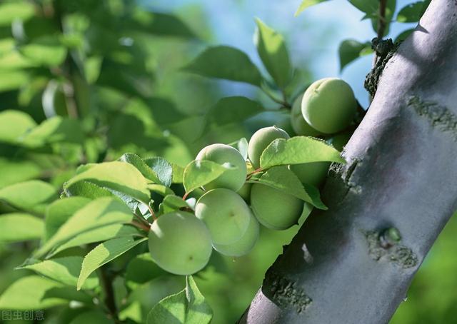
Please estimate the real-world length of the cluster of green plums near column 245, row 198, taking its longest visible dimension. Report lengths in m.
0.148 metres
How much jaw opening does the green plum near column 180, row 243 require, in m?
0.033 metres
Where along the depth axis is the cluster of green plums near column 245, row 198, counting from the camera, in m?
0.570 metres
